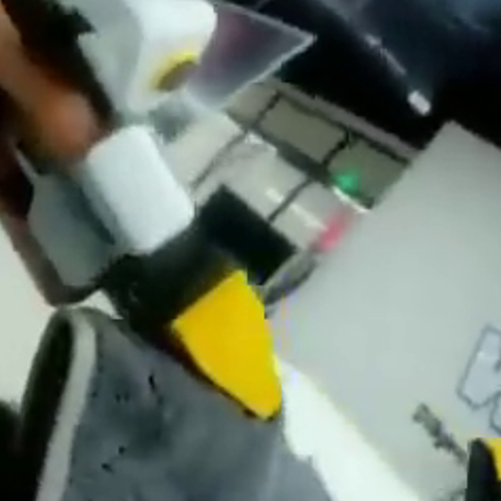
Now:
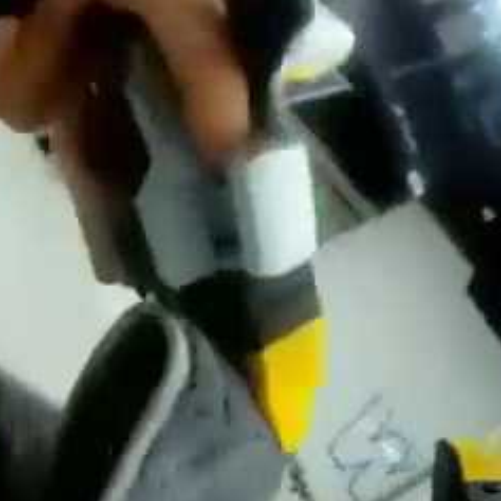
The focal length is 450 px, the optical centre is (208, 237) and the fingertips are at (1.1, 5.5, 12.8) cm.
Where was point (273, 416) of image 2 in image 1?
[222, 383]
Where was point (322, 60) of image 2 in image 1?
[192, 38]
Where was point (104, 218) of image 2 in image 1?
[35, 248]
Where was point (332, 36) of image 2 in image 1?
[189, 15]
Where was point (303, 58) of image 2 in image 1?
[170, 44]
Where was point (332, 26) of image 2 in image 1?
[186, 5]
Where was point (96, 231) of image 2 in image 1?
[31, 260]
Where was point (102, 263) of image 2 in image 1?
[43, 284]
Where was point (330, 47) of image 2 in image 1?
[191, 25]
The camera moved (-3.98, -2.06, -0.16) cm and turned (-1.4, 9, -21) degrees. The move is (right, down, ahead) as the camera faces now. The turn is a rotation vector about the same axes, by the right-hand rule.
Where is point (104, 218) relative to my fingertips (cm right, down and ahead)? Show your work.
Same point in image 1: (35, 248)
Lens distortion: small
Without the rotation = (35, 248) rotated by (1.4, -9, 21) degrees = (-40, 156)
Disparity in x = -40 - 104 = -144 px
Pixels from centre = -40 - 208 = -248 px
Depth = (focal length · move right - pixels from centre · move ahead) / disparity = (450 · (-3.98) - (-248) · (-0.16)) / (-144) = (-1791 - 39.68) / (-144) = -1830.68 / (-144) = 12.7 cm
Right of the camera = (x - centre x) · depth / focal length = (104 - 208) · 12.7 / 450 = -2.9 cm
Down from the camera = (y - centre y) · depth / focal length = (218 - 237) · 12.7 / 450 = -0.5 cm
From the fingertips = (right, down, depth) - fingertips = (-2.9, -0.5, 12.7) - (1.1, 5.5, 12.8) = (-4.0, -6.0, -0.1) cm
Is that point where the fingertips would close? no
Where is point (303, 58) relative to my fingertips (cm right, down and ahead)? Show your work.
Same point in image 1: (170, 44)
Lens distortion: large, but it mostly cancels out here
Without the rotation = (170, 44) rotated by (1.4, -9, 21) degrees = (175, 15)
Disparity in x = 175 - 303 = -128 px
Pixels from centre = 175 - 208 = -33 px
Depth = (focal length · move right - pixels from centre · move ahead) / disparity = (450 · (-3.98) - (-33) · (-0.16)) / (-128) = (-1791 - 5.28) / (-128) = -1796.28 / (-128) = 14.0 cm
Right of the camera ≈ 3.2 cm
Down from the camera ≈ -6.1 cm
From the fingertips = (right, down, depth) - fingertips = (3.2, -6.1, 14.0) - (1.1, 5.5, 12.8) = (2.1, -11.6, 1.2) cm
Is that point where the fingertips would close? no
